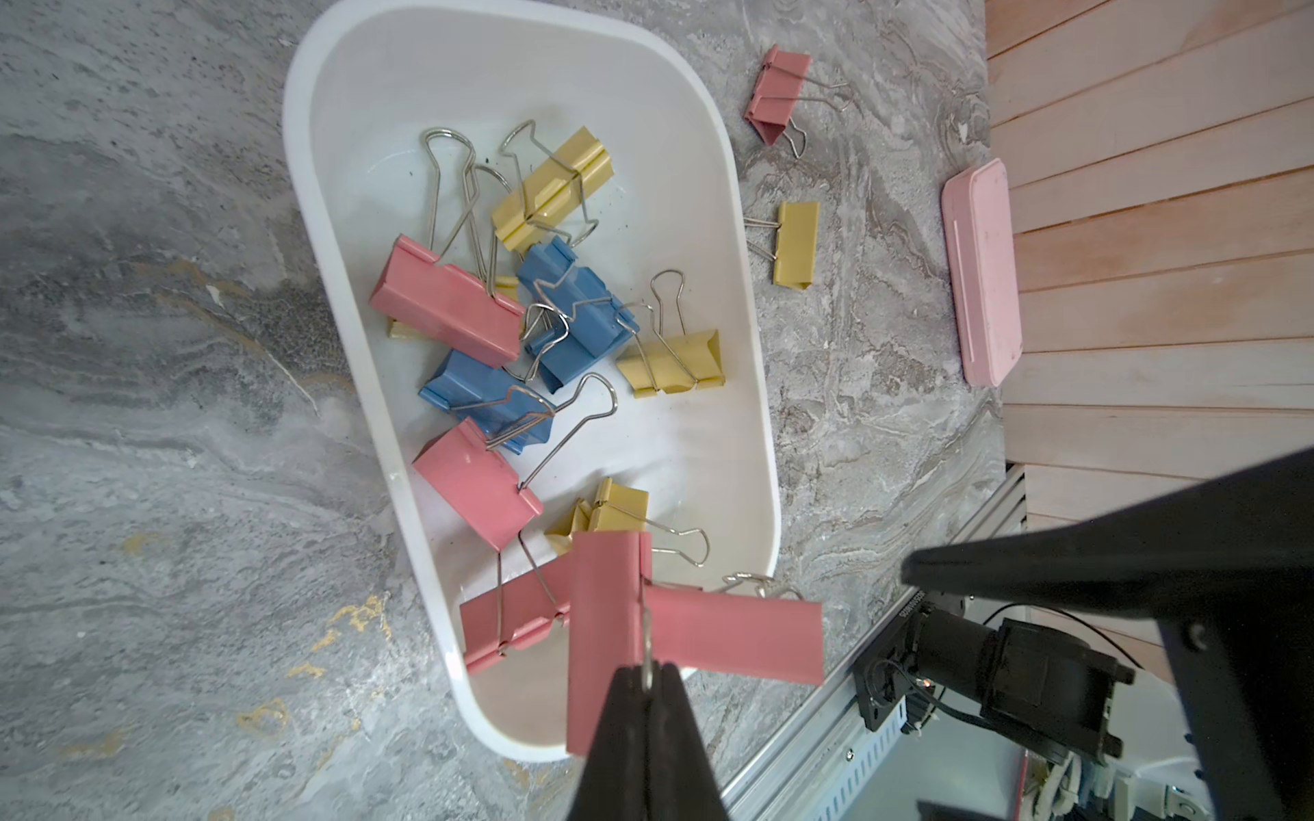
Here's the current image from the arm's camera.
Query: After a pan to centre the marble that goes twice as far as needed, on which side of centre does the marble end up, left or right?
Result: right
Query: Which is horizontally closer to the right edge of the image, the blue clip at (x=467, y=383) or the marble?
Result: the blue clip
